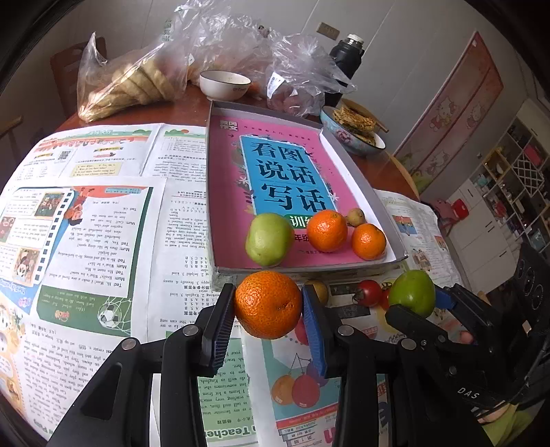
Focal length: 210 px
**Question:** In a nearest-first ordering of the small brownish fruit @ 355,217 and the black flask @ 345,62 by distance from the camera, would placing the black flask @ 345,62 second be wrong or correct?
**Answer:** correct

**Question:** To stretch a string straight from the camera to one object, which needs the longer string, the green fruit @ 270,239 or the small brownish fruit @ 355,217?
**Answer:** the small brownish fruit

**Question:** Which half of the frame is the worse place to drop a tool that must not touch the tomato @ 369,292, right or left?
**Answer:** right

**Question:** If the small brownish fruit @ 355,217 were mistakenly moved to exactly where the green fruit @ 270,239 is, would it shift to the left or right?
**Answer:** left

